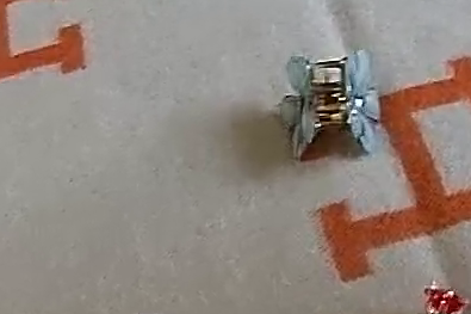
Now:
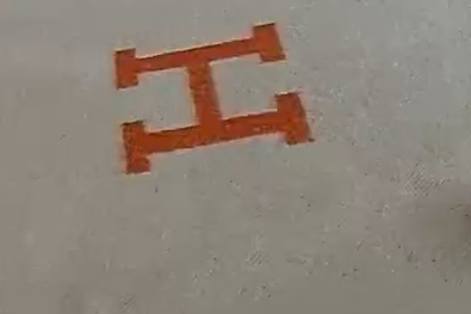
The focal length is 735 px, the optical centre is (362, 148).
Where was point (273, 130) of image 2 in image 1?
[52, 61]
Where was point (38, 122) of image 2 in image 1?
out of view
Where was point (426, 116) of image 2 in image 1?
[195, 34]
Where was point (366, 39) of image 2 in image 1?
out of view
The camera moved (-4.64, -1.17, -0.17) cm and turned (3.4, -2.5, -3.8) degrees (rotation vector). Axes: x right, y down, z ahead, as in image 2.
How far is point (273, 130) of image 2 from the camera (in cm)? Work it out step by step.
In image 1: (52, 61)
Lens distortion: too large to triangulate
Depth by eye ≈ 17.4 cm
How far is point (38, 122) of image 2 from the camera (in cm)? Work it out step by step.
In image 1: out of view, so can't triangulate
Depth by eye ≈ 17.7 cm
